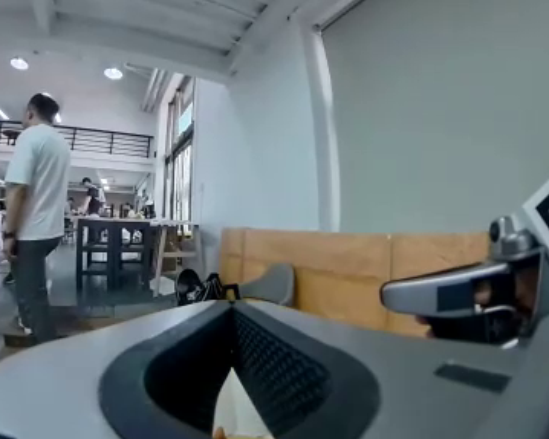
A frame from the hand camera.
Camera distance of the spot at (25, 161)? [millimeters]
680
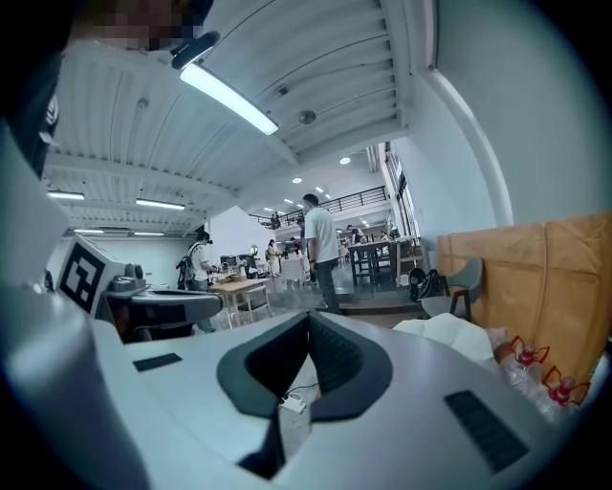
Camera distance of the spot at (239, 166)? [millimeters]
2451
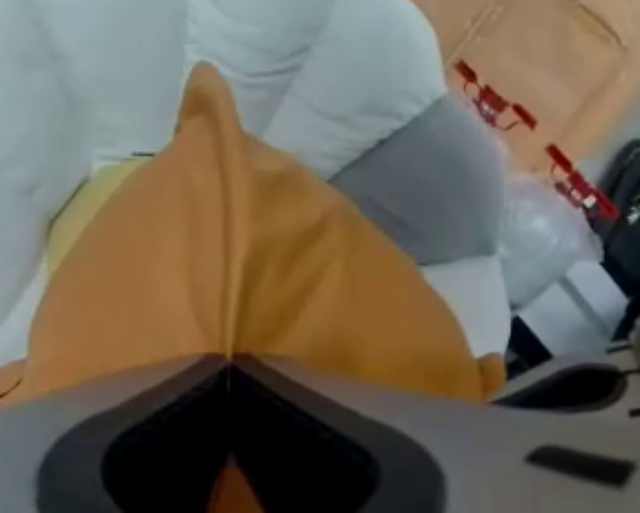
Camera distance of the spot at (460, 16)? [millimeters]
726
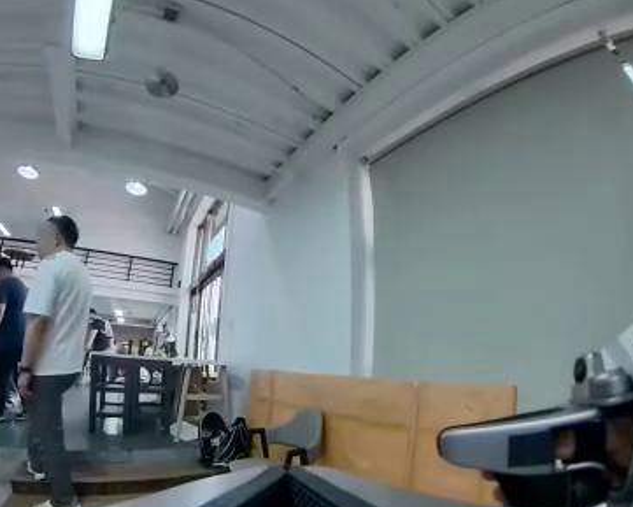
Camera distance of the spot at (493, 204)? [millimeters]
1273
